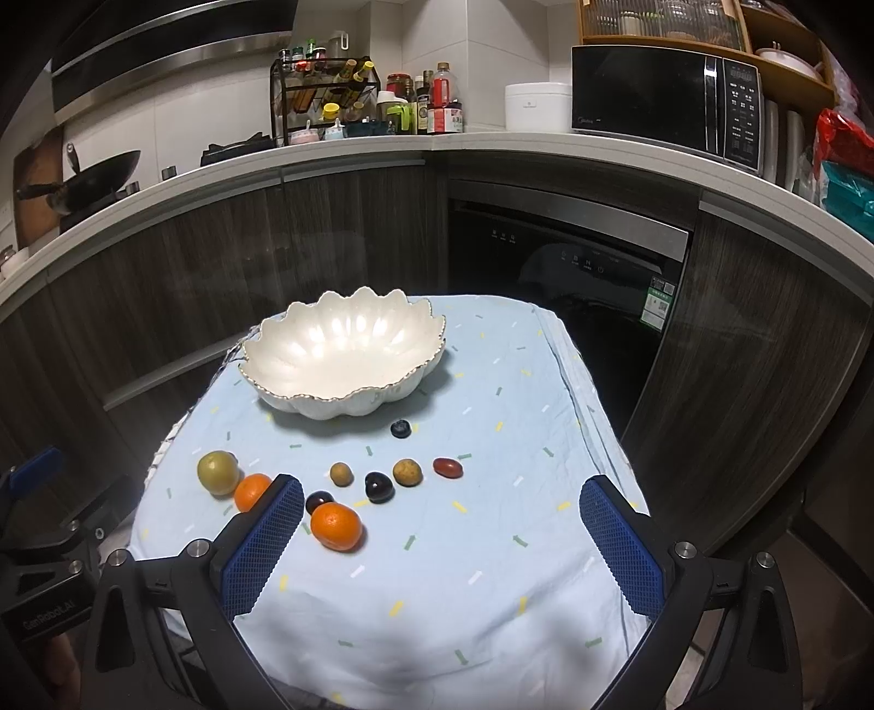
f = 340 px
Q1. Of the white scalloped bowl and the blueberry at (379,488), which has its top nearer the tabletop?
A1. blueberry

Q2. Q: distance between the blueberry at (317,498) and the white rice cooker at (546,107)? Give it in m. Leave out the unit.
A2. 0.980

